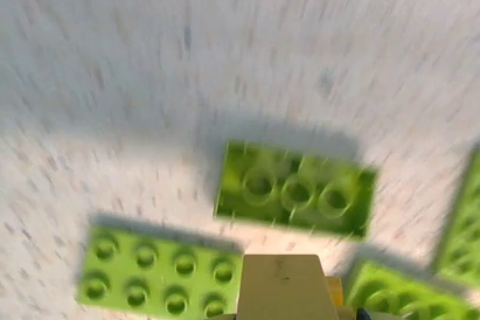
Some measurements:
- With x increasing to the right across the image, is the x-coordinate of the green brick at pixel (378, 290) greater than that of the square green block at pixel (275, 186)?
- Yes.
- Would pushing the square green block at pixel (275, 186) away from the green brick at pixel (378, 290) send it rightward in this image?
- No.
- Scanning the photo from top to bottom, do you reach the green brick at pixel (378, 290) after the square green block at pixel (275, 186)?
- Yes.
